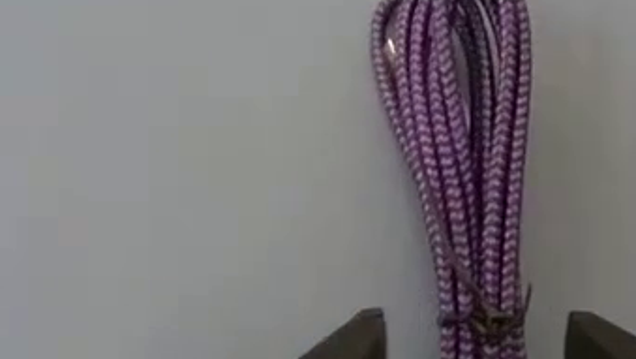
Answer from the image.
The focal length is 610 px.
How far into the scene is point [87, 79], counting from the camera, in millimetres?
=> 155
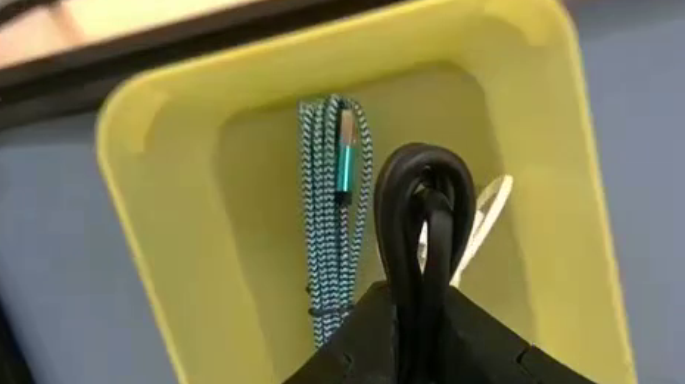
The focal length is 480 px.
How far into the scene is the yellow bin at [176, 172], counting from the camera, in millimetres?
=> 171
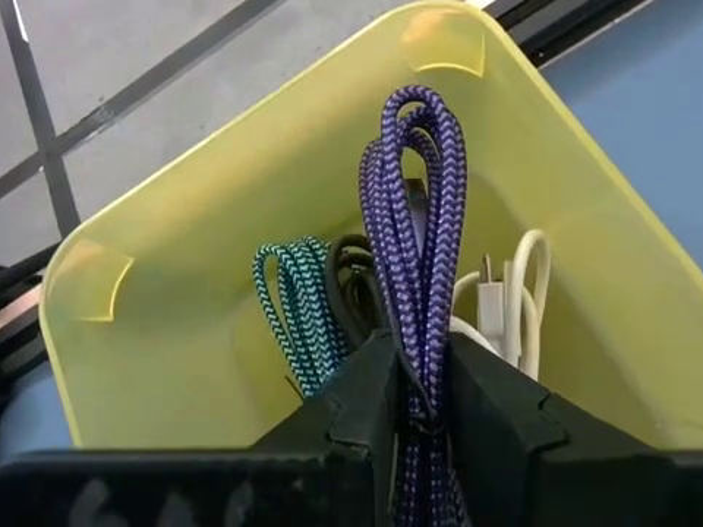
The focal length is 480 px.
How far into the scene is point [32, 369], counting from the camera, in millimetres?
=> 196
